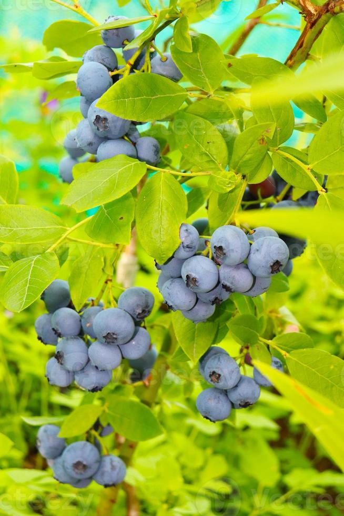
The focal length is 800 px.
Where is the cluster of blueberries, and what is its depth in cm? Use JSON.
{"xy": [103, 122], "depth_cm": 31.0}
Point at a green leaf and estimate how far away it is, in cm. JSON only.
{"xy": [160, 215], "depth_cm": 30.5}
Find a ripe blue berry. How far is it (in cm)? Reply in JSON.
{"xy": [267, 256], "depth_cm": 29.7}
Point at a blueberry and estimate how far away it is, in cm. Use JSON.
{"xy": [106, 122], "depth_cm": 31.0}
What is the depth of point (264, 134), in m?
0.294
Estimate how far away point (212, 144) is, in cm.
31.1
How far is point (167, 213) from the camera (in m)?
0.306
